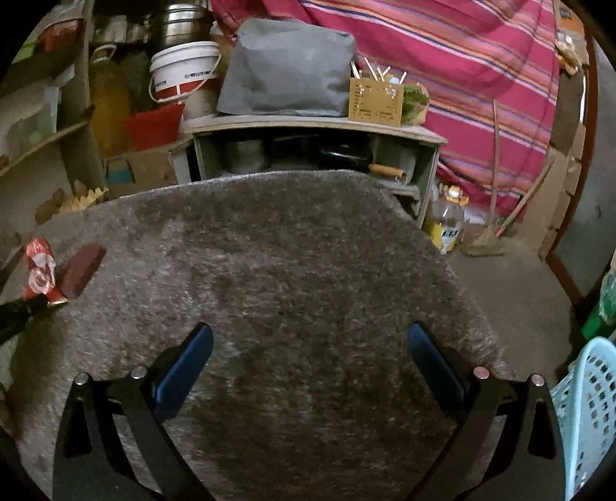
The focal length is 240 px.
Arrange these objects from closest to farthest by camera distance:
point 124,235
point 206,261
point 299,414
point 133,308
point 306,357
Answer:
point 299,414 → point 306,357 → point 133,308 → point 206,261 → point 124,235

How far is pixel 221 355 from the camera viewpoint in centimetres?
13.9

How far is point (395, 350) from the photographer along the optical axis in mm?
141

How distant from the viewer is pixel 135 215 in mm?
271

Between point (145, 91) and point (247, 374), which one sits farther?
point (145, 91)

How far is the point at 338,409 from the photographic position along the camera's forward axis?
0.372ft

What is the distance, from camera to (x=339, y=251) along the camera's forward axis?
219mm

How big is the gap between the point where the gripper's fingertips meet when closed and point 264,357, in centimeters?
4.4

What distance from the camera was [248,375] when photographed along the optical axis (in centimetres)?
13.0

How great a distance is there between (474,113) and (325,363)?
4.079 ft

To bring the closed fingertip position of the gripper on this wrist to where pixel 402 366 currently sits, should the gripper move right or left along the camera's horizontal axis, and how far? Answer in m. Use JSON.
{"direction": "right", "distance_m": 0.059}

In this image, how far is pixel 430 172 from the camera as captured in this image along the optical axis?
2.022 ft

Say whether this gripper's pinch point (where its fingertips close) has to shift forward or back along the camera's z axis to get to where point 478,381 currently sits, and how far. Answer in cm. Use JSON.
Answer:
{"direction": "back", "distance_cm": 7.3}

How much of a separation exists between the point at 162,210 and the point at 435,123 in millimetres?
1091

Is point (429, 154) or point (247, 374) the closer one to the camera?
point (247, 374)

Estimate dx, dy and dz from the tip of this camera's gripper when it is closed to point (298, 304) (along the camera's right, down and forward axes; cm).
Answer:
(-0.9, 0.1, 4.4)

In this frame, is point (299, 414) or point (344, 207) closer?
point (299, 414)

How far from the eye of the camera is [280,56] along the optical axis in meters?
0.52

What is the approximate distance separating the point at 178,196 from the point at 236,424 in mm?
310

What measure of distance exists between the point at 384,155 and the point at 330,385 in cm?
75.9

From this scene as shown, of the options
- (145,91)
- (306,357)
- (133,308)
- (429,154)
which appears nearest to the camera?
(306,357)

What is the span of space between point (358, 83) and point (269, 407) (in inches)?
27.70

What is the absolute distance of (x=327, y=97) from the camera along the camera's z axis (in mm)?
584

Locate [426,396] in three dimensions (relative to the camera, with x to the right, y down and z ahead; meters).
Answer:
(0.073, 0.088, 0.114)

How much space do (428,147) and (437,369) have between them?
0.69 m

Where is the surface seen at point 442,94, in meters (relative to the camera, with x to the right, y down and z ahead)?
(0.590, -0.702, 0.746)

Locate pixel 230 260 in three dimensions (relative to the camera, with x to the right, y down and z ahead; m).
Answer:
(-0.072, 0.006, 0.210)
